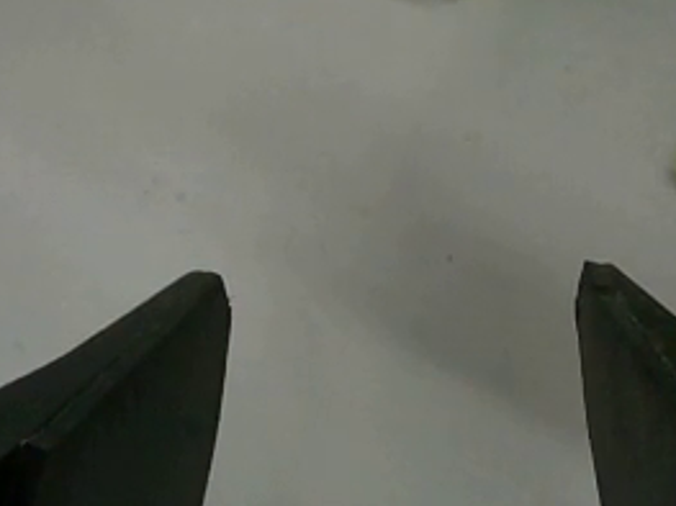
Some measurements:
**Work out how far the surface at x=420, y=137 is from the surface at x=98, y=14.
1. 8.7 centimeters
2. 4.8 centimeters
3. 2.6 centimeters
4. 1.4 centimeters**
1.

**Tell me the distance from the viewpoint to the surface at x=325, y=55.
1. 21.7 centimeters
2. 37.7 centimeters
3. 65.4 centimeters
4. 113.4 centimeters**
1.

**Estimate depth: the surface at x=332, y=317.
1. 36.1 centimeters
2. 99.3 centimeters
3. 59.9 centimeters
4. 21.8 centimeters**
4.

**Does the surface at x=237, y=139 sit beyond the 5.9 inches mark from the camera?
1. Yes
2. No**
1.

